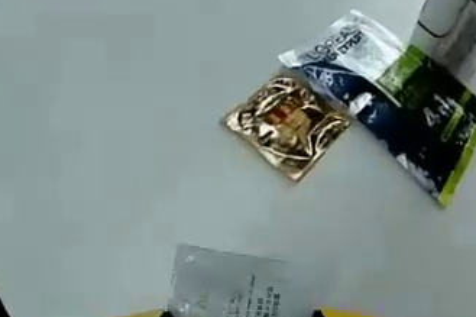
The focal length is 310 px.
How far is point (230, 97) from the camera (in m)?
0.194
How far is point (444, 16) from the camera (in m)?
0.168
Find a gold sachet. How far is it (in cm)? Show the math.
Position in the image: (288, 117)
Opposite edges: (254, 92), (323, 153)
Size in the image = √((323 − 254)² + (153 − 92)²) = 92 px
Physical size ≈ 5.9 cm
Depth = focal length × physical size / size in the image = 310 × 5.9 / 92 = 19.9 cm
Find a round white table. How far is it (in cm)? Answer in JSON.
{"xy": [122, 52], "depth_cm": 21.6}
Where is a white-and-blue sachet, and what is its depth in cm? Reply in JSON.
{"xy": [342, 45], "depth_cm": 21.6}
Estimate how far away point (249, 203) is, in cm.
16.4
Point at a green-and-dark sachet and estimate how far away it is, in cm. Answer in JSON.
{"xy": [421, 117], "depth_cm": 18.7}
